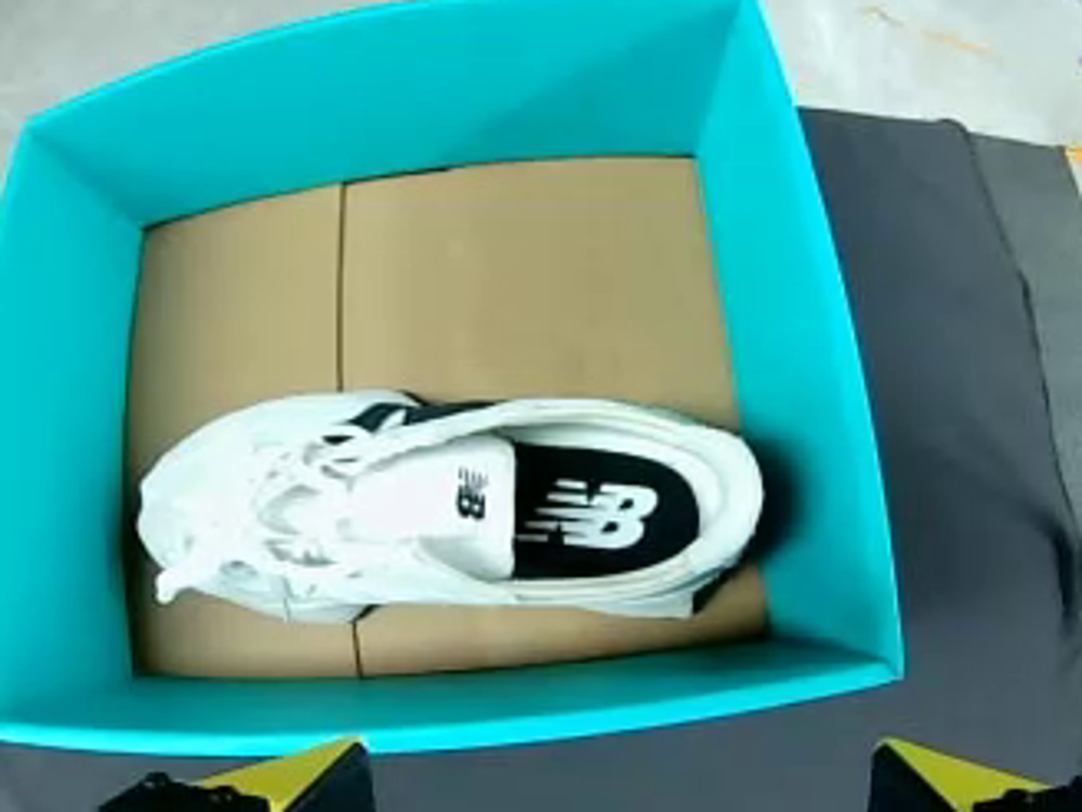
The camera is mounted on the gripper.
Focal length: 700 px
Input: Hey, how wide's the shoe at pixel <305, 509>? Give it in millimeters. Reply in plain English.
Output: 75 mm wide.
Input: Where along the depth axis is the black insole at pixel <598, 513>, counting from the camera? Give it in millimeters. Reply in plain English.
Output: Roughly 302 mm from the viewpoint.
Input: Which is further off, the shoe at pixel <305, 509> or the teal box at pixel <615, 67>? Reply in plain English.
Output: That's the teal box.
